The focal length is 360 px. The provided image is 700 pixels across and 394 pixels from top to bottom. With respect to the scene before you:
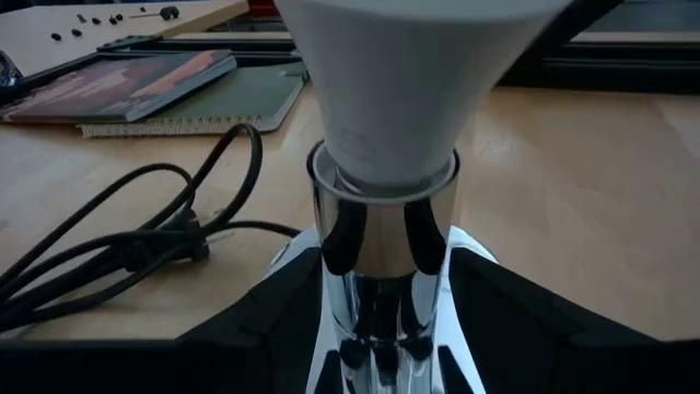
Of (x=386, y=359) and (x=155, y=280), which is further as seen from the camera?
(x=155, y=280)

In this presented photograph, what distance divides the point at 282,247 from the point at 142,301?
0.068 m

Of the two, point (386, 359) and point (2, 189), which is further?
point (2, 189)

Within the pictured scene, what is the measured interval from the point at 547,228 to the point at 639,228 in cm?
4.2

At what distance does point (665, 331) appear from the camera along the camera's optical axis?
0.129 metres

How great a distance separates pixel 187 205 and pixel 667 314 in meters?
0.231

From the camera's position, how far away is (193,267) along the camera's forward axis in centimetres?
17.5

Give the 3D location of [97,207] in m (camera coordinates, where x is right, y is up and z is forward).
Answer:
(-0.160, -0.005, 0.221)

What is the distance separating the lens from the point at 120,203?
0.223 meters

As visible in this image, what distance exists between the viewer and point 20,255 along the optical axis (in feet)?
0.629

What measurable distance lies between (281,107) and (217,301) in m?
0.178

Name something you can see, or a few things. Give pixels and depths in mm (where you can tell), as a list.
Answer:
- black cord (132, 246)
- lamp socket (383, 252): 82 mm

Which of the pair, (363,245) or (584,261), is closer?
(363,245)

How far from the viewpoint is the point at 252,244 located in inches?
7.24

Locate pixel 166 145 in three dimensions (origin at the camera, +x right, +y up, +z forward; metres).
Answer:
(-0.147, 0.043, 0.278)

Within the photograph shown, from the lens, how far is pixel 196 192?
0.224 metres

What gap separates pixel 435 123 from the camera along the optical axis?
0.060m

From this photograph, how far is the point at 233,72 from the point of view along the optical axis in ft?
1.192
